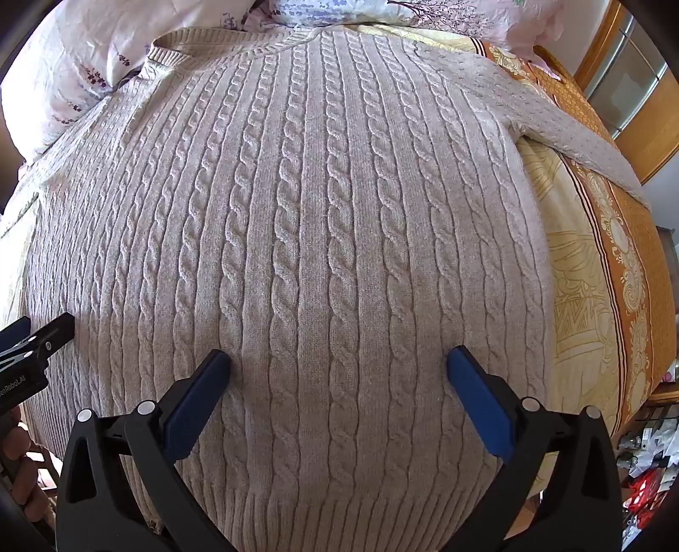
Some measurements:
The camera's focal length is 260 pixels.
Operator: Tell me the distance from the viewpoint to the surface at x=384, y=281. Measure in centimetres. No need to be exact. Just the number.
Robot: 11
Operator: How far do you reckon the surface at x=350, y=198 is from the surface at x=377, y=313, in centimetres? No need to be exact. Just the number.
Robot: 6
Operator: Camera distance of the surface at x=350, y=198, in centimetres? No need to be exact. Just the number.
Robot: 12
